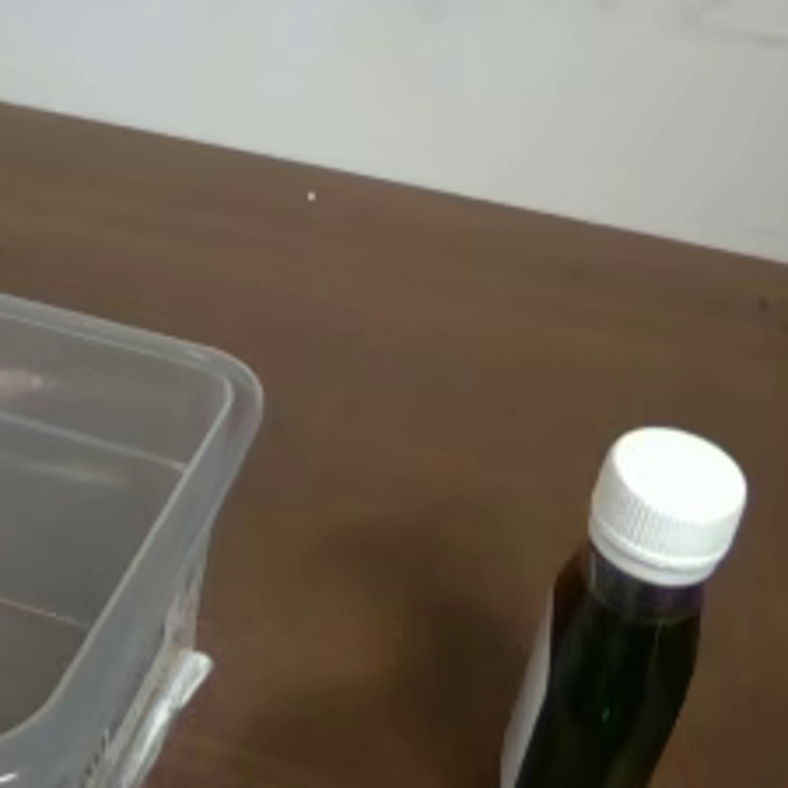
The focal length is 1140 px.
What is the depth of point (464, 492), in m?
0.409
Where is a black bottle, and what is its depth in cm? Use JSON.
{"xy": [618, 646], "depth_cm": 24.3}
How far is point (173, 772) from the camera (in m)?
0.290
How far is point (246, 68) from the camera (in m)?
0.625
